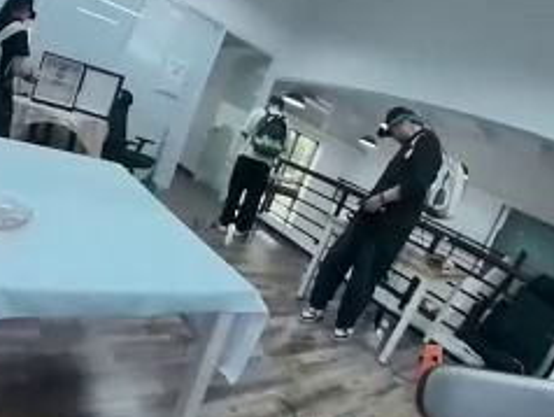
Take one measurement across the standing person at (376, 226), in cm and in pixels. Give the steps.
Physical size ≈ 157.6 cm
Opposite edges: (336, 318), (422, 122)
Size in the image = sqrt((422 - 336)^2 + (318 - 122)^2) = 214 px
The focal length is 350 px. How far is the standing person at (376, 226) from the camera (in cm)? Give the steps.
Distance = focal length * physical size / size in the image = 350 * 157.6 / 214 = 257.8 cm
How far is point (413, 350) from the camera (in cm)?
295.7
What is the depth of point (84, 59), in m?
3.335
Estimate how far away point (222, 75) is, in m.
5.273
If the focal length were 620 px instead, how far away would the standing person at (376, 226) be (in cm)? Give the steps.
Distance = focal length * physical size / size in the image = 620 * 157.6 / 214 = 456.6 cm
